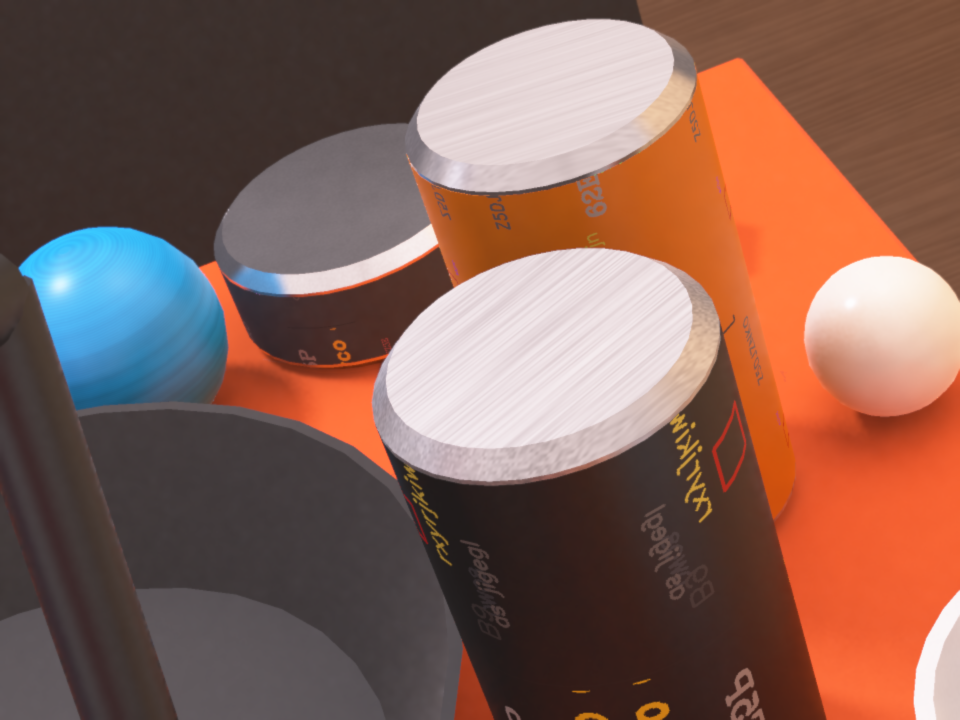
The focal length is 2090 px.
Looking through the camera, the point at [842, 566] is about 48.9 cm away.
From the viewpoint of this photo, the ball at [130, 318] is 56.2 cm away.
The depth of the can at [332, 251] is 59.6 cm.
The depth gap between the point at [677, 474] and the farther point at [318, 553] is 14.7 cm.
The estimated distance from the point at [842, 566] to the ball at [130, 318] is 20.3 cm.
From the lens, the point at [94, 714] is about 26.9 cm away.
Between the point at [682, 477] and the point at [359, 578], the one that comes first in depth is the point at [682, 477].
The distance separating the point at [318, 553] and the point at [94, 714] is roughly 24.5 cm.
